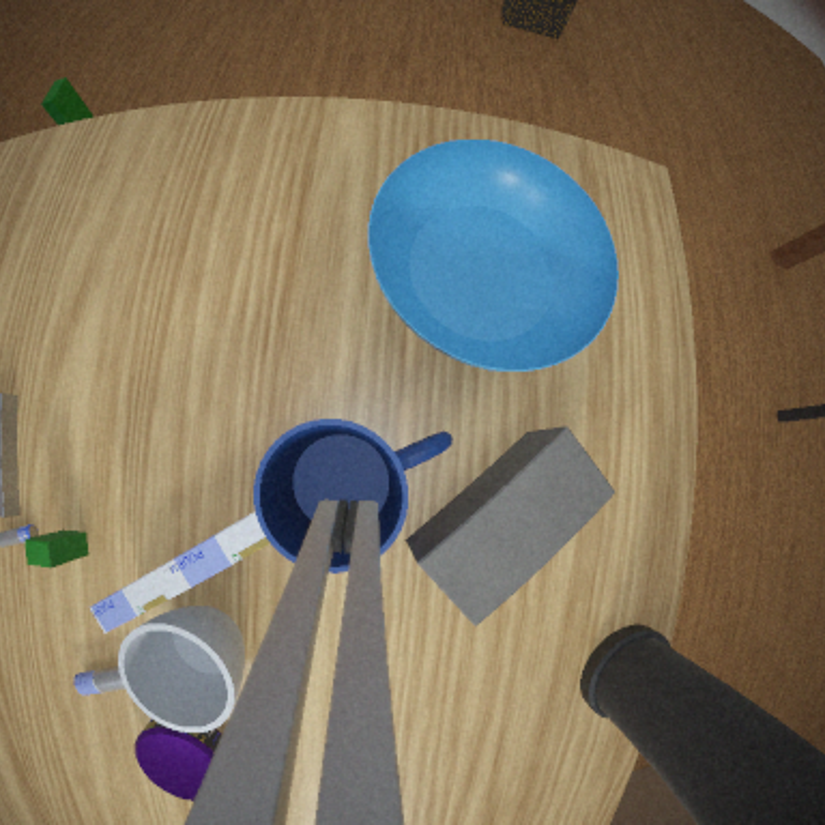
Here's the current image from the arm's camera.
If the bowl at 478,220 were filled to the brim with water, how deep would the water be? about 49 mm
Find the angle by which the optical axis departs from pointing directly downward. about 9 deg
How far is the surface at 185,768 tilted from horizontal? about 0 deg
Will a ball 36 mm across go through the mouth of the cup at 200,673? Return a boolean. true
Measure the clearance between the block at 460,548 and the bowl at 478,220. about 39 mm
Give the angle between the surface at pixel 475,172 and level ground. about 54 deg
